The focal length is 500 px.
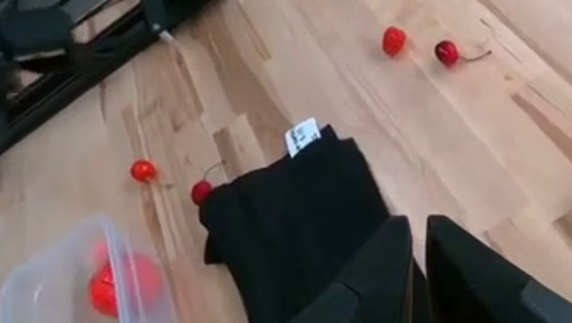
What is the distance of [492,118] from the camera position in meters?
0.415

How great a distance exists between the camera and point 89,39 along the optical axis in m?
0.825

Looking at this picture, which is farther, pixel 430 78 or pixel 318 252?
pixel 430 78

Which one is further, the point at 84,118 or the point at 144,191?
the point at 84,118

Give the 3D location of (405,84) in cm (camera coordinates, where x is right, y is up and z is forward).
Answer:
(11.7, 7.5, 48.2)

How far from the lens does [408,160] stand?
0.440m

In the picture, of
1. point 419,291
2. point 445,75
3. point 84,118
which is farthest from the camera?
point 84,118

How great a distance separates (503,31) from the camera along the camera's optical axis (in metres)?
0.450

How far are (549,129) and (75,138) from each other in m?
0.598

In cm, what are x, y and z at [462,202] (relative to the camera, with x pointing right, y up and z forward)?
(14.3, -3.3, 39.4)

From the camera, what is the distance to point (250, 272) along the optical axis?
0.452m

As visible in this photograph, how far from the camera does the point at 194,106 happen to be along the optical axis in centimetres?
63.2

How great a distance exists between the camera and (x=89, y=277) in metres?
0.520

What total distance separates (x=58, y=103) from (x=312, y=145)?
450 mm

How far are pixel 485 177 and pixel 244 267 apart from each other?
0.222 m

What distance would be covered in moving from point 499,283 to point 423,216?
1.144ft

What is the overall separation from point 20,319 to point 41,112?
1.213ft

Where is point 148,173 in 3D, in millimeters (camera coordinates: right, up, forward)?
(-148, -12, 593)

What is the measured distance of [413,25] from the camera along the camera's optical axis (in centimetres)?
51.2

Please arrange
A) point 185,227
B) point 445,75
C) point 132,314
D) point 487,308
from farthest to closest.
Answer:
point 185,227 → point 445,75 → point 132,314 → point 487,308

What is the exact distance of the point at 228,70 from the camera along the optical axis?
631 millimetres

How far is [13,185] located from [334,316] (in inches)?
30.46

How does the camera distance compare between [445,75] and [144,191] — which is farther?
[144,191]
